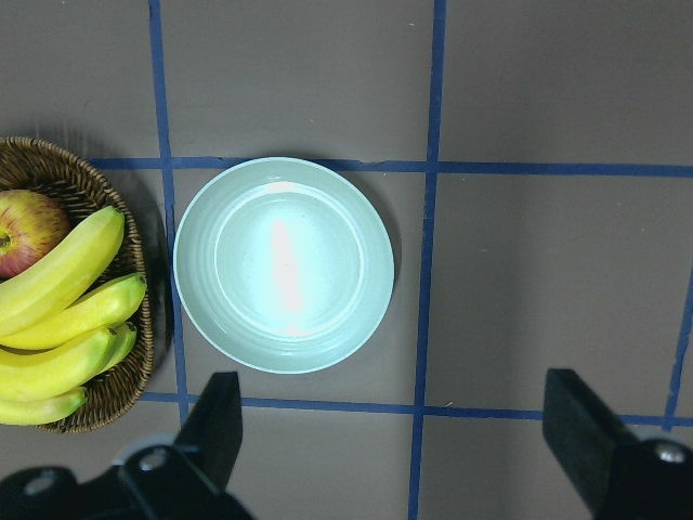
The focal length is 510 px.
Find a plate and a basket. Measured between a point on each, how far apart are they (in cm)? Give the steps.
Plate: pixel (285, 265), depth: about 46.7 cm
Basket: pixel (35, 165), depth: about 44.7 cm
Difference in the image plane: about 23.6 cm
Depth difference = 46.7 - 44.7 = 2.0 cm
Total distance = sqrt(difference in the image plane^2 + depth difference^2) = sqrt(23.6^2 + 2.0^2) = 23.7 cm
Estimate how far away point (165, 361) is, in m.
0.506
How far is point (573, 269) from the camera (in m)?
0.456
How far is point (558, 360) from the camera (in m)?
0.478
